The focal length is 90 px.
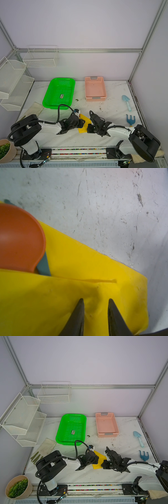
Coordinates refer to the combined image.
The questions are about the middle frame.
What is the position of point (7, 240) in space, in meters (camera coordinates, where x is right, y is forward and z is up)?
(-0.054, 0.077, 0.008)

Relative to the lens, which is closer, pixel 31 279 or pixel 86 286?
pixel 31 279

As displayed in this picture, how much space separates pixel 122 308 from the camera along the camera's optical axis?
117mm

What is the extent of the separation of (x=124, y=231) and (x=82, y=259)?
88 mm

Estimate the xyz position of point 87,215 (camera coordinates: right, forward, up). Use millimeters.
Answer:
(5, 120, 43)

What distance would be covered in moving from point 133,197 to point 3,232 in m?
0.203

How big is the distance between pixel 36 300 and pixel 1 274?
0.099ft

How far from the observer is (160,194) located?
0.235m

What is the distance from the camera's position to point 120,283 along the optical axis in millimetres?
122

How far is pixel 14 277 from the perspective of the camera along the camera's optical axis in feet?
0.251

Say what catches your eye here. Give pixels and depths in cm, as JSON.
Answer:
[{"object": "orange spoon", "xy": [2, 237], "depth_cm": 7.6}, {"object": "paper napkin", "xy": [95, 262], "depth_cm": 11.2}]

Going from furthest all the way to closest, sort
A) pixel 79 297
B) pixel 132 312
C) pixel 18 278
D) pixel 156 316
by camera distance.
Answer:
pixel 156 316, pixel 132 312, pixel 79 297, pixel 18 278

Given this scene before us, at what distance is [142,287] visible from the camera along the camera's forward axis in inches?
5.53

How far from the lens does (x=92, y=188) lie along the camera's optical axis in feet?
0.427

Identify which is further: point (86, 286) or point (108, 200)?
point (108, 200)

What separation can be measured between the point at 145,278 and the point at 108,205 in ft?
0.424

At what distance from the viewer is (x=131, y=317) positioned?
121mm

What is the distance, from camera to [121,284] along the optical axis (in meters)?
0.122
